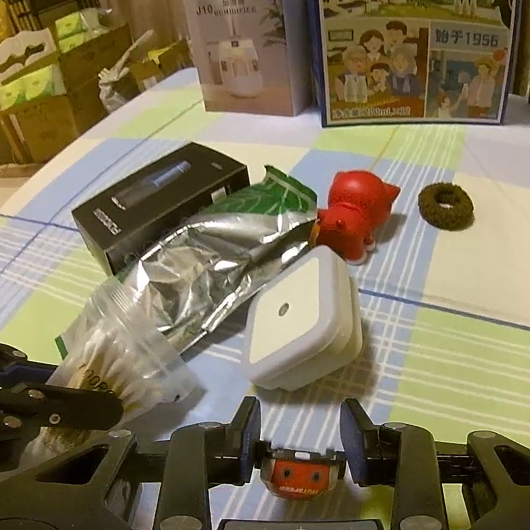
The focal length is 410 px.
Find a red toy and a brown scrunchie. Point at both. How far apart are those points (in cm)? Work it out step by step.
Red toy: at (360, 197), depth ~ 26.7 cm
Brown scrunchie: at (454, 217), depth ~ 28.4 cm
Gap across the image ~ 7.4 cm
Depth gap = 28.4 - 26.7 = 1.7 cm
Distance = sqrt(gap across the image**2 + depth gap**2) = sqrt(7.4**2 + 1.7**2) = 7.6 cm
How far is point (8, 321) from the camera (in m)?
0.269
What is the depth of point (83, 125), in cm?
98.7
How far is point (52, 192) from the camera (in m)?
0.396
